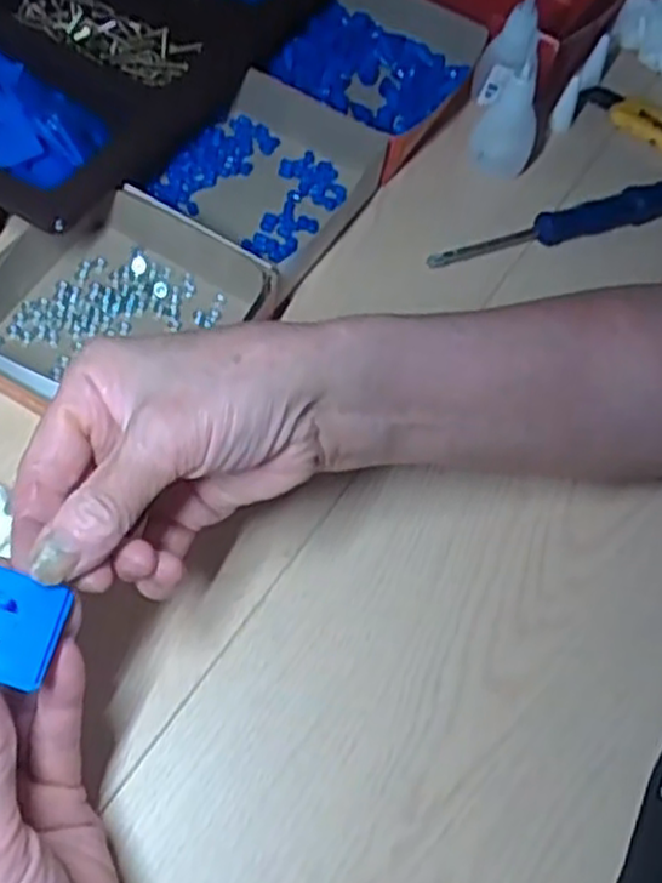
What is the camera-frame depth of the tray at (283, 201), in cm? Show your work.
Edge pixels: (149, 192), (388, 139)
Physical size parallel to the image plane ≈ 13.8 cm
Size in pixels = √((388 - 149)² + (192 - 139)²) = 245 px
Focal length ≈ 900 px
Distance = focal length × physical size / size in pixels = 900 × 13.8 / 245 = 50.7 cm
